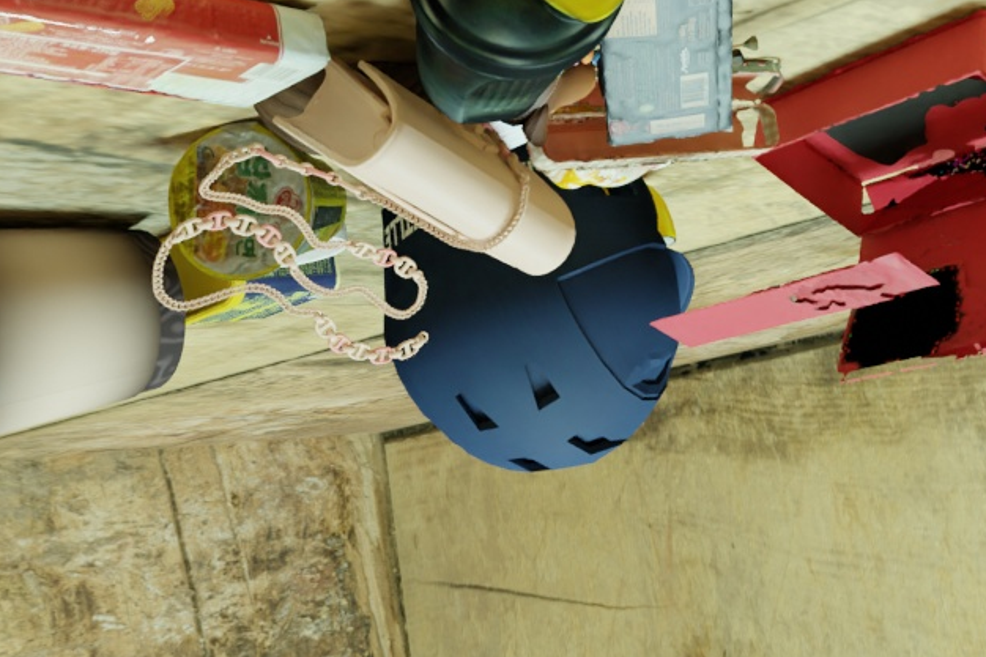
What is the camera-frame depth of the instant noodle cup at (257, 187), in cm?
96.8
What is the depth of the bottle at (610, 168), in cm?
100.3
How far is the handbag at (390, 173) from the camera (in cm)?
83.2
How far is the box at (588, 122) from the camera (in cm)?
96.0
